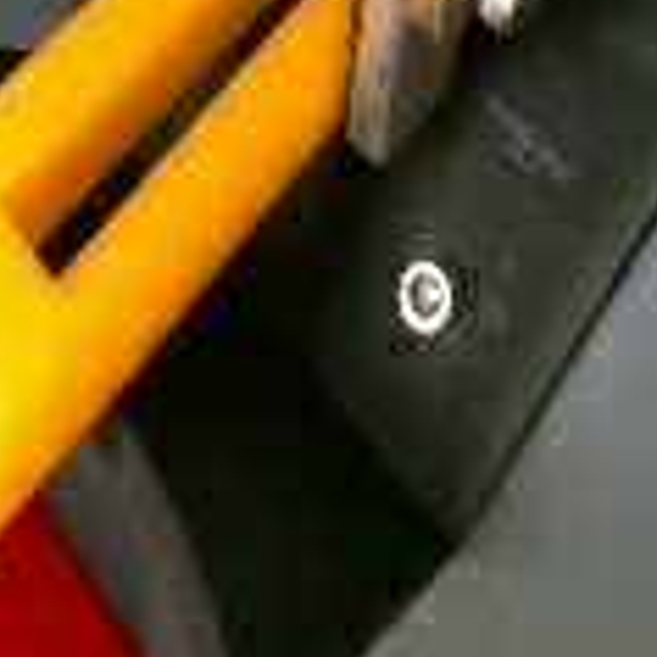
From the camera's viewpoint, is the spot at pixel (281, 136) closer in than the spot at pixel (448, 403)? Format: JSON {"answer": true}
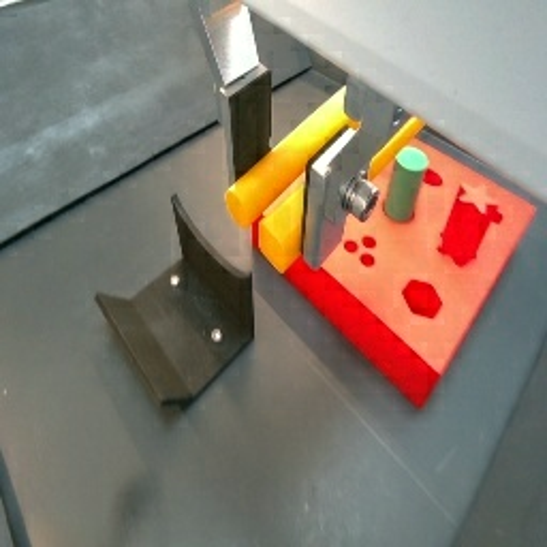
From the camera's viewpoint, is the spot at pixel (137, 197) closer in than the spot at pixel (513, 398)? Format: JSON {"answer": false}
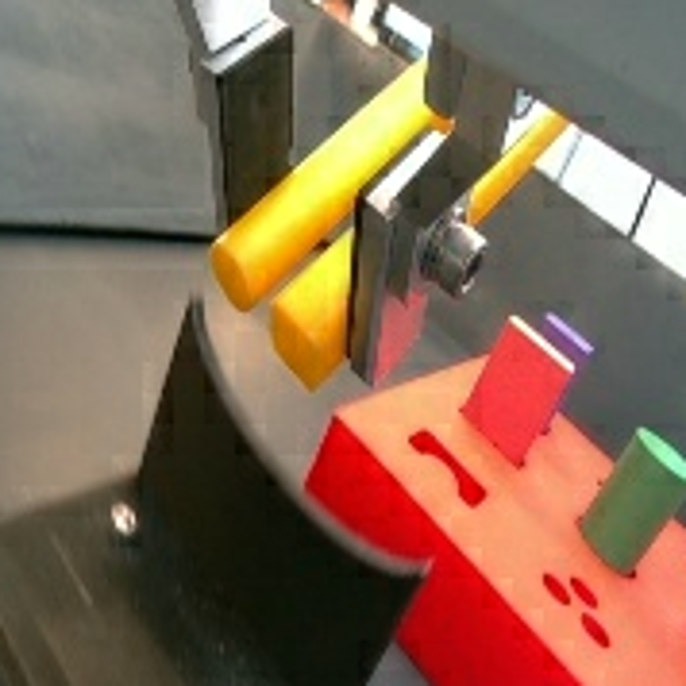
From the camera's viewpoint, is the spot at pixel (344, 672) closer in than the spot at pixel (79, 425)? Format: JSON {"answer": true}
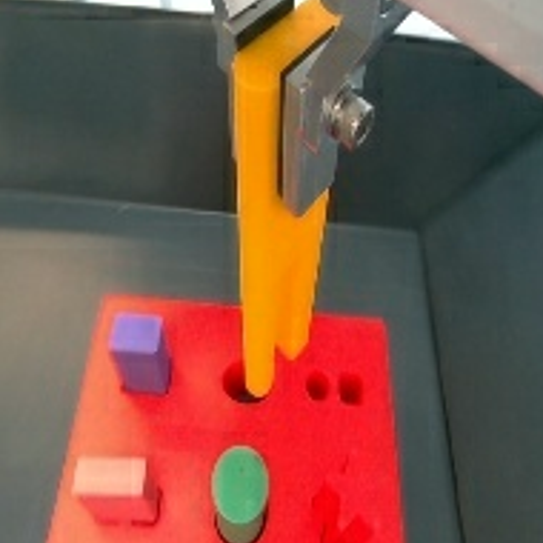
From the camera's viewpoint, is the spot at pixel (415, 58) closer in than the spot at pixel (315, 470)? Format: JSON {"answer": false}
